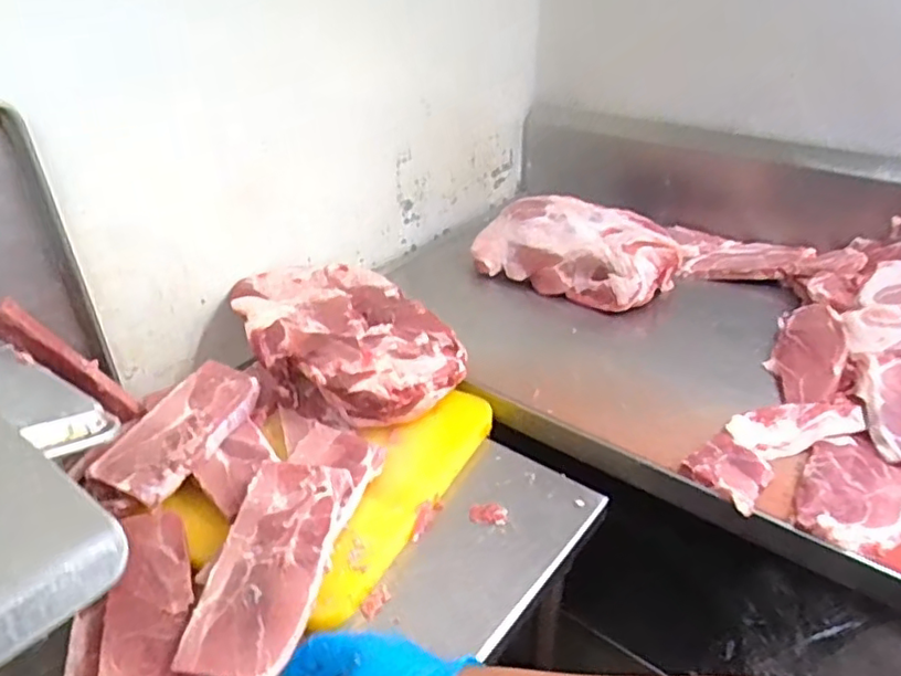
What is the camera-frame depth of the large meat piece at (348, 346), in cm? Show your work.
Edge pixels: (246, 278), (426, 412)
Actual span across the view ≈ 32.5 cm
Span in pixels = sqrt((426 - 246)^2 + (412 - 278)^2) = 224 px
Focal length ≈ 680 px
Depth = focal length * actual span / span in pixels = 680 * 32.5 / 224 = 98.7 cm
